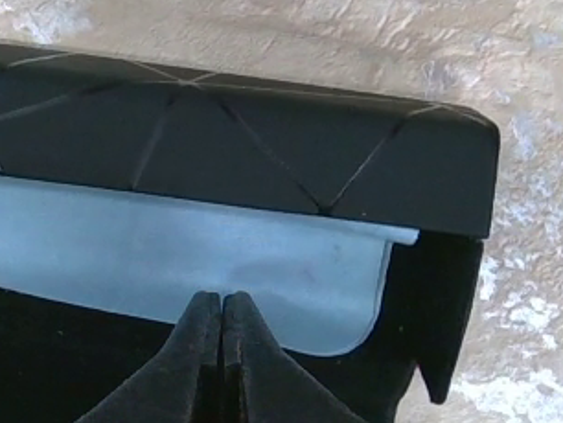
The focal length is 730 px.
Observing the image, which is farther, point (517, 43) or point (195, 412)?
point (517, 43)

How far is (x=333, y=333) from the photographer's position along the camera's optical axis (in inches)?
6.25

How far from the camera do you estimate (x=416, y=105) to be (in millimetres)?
132

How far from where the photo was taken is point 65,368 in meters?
0.158

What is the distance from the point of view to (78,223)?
0.501 feet

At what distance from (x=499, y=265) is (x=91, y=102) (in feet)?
0.306

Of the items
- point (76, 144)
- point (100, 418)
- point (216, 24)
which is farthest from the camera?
point (216, 24)

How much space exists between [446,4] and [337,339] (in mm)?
73

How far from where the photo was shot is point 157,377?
97 millimetres

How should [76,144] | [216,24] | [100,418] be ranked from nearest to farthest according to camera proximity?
[100,418] < [76,144] < [216,24]

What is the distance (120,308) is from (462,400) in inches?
3.20

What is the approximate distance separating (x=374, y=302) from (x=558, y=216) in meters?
0.043

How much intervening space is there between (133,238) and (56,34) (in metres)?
0.046

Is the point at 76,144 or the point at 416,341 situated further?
the point at 416,341

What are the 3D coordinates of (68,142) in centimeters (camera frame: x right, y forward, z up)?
(-3.6, 12.1, 1.2)

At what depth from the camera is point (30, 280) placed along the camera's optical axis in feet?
0.513

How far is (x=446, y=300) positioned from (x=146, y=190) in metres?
0.067

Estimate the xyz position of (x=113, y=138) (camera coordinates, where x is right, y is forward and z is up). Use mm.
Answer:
(-29, 122, 12)

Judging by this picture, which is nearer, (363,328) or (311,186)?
(311,186)

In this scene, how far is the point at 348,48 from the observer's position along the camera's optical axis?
0.148m

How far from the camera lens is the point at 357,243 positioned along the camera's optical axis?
15.5cm

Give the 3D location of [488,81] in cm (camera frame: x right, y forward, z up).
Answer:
(4.1, 15.0, 2.6)

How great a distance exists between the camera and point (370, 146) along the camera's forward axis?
0.124 meters
